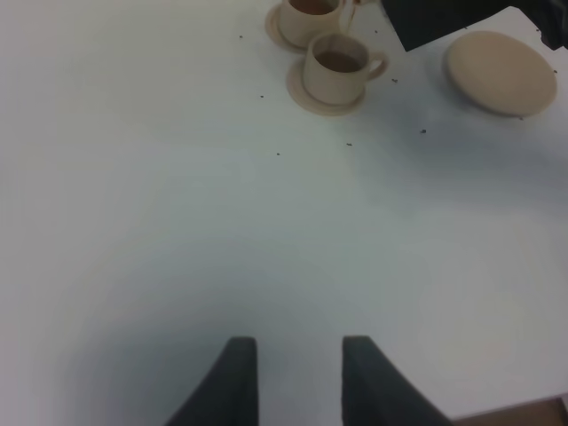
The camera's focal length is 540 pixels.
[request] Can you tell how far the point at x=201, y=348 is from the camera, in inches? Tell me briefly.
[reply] In this image, the depth of the point at x=201, y=348 is roughly 13.3 in.
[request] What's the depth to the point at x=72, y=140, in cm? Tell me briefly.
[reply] From where the picture was taken, the point at x=72, y=140 is about 40.6 cm away.
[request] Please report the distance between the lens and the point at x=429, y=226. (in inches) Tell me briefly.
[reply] The camera sees the point at x=429, y=226 at a depth of 15.9 in.
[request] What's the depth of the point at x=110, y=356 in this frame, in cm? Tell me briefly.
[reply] The distance from the camera to the point at x=110, y=356 is 32.8 cm.
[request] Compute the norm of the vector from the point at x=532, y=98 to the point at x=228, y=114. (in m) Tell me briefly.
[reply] Between the point at x=532, y=98 and the point at x=228, y=114, the distance is 0.272 m.
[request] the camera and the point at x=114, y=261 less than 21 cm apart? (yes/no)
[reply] No
